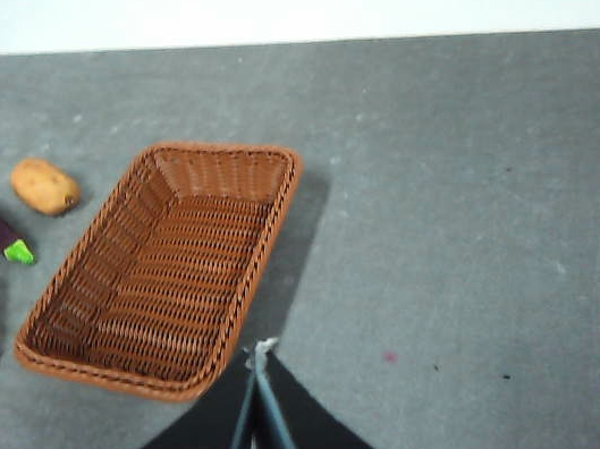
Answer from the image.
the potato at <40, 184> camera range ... 60 centimetres
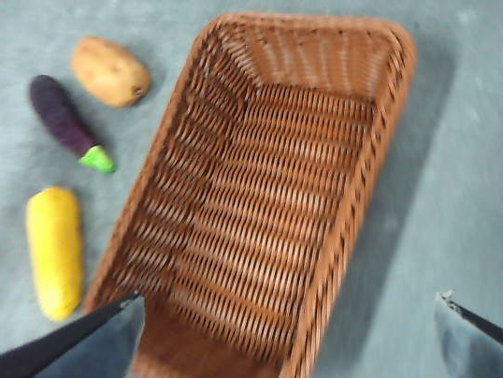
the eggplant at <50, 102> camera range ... 46 centimetres
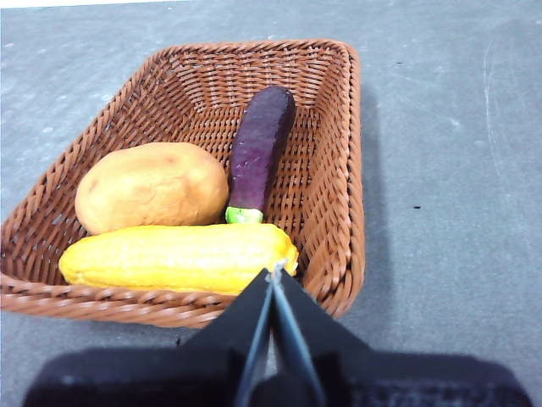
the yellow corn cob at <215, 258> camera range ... 20 centimetres
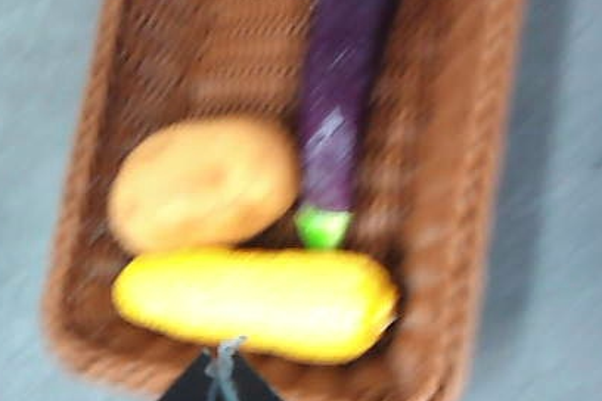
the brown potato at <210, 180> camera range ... 29 centimetres
